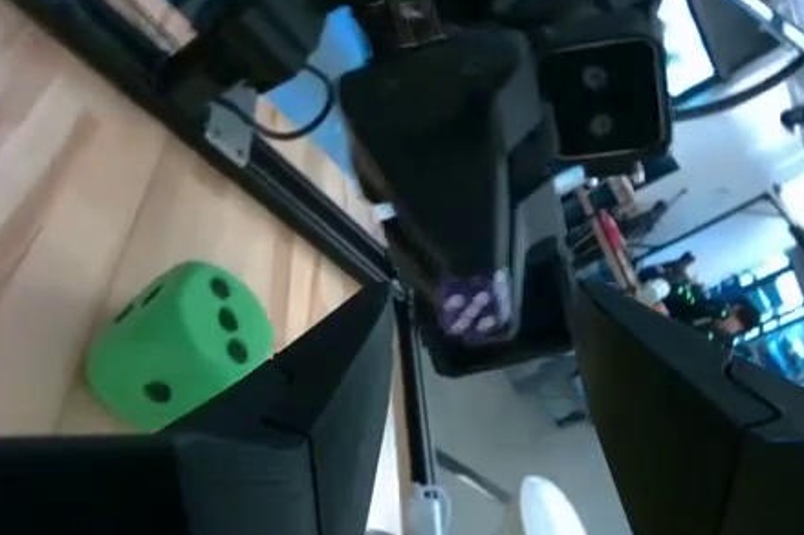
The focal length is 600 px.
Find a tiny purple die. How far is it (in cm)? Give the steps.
Position in the image: (477, 308)
Edges: (442, 314), (509, 303)
Apparent size = √((509 − 442)² + (314 − 303)²) = 68 px
True size ≈ 1.5 cm
Distance = focal length × true size / apparent size = 600 × 1.5 / 68 = 13.2 cm
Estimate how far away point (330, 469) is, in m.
0.066
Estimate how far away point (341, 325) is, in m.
0.086
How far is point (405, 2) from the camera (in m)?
0.172
